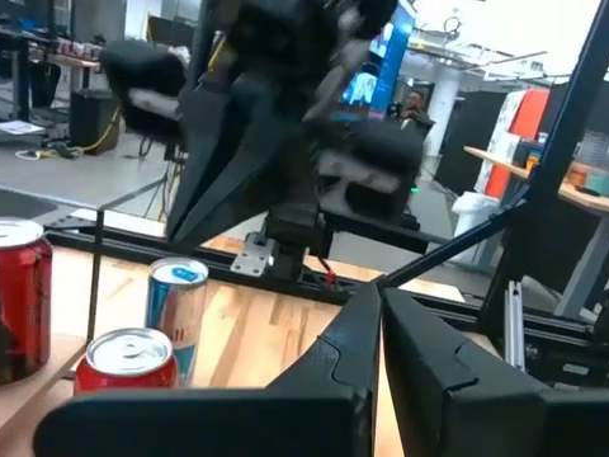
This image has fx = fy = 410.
Between point <586, 419> and point <230, 340>, what's the distance (centimeters)? 53 cm
How far back from the lens is point <13, 368> (centimeters)? 34 cm
Between point <586, 419> and point <230, 340>, which is nearer the lens? point <586, 419>
How far back is point <66, 196> relative to point <329, 55>, as seen by the camera (centimeters)? 276 cm
